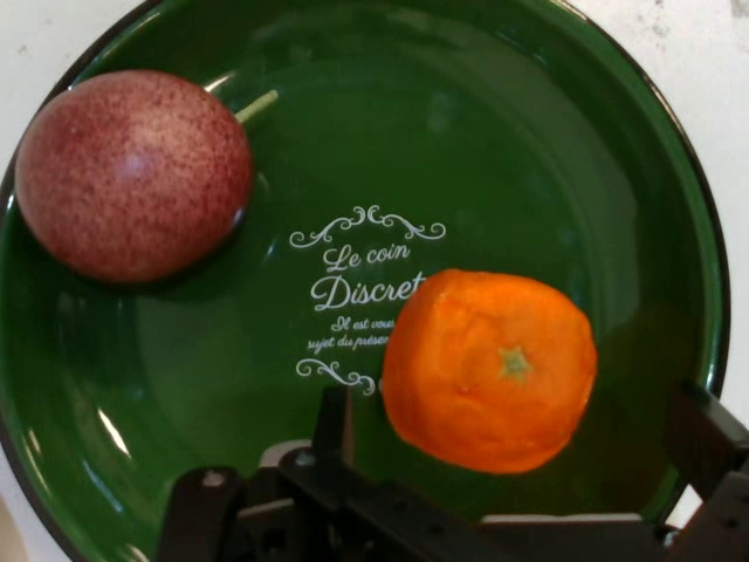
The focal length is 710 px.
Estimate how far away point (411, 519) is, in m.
0.105
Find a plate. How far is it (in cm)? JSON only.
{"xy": [527, 153], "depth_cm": 24.9}
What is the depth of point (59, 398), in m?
0.223
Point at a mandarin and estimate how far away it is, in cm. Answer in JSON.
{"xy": [492, 369], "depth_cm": 19.3}
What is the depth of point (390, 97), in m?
0.252
